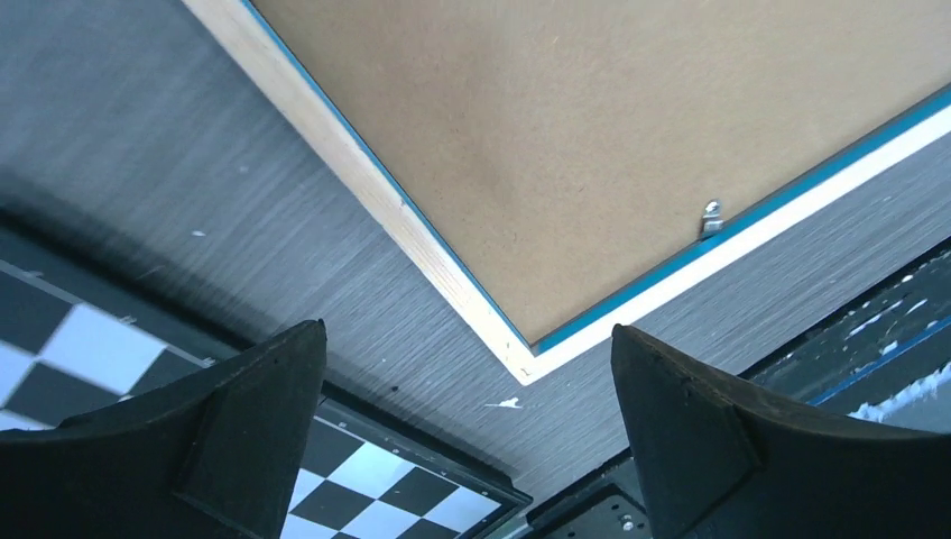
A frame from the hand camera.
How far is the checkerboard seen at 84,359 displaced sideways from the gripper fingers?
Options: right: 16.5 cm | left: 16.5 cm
left: 16.5 cm
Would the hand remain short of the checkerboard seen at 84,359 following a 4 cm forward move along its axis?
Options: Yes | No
No
